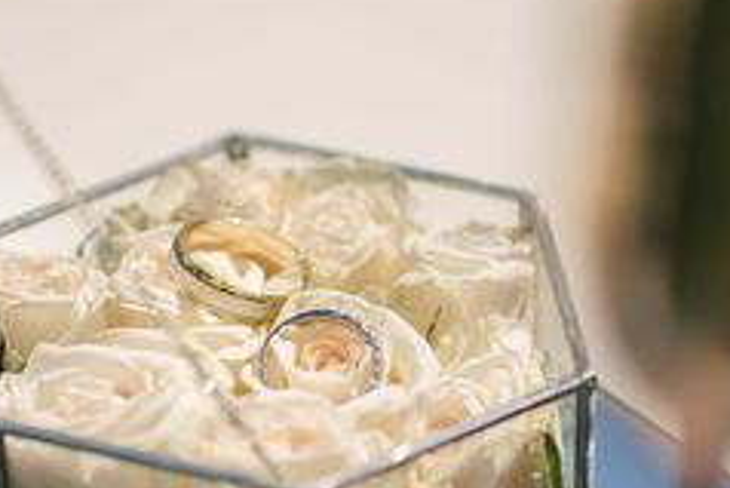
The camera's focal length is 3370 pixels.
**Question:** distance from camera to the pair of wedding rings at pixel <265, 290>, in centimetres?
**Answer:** About 53.2 cm from the camera.

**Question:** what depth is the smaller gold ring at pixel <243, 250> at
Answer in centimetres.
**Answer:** Maybe 53.9 cm.

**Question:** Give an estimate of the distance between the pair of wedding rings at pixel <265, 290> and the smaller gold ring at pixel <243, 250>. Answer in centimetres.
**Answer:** Close to 1.0 cm.

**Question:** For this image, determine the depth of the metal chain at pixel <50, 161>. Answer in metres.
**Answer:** It's about 0.494 m away.

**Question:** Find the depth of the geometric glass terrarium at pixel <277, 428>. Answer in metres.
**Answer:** Close to 0.478 m.

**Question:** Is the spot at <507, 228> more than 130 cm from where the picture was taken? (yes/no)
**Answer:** No

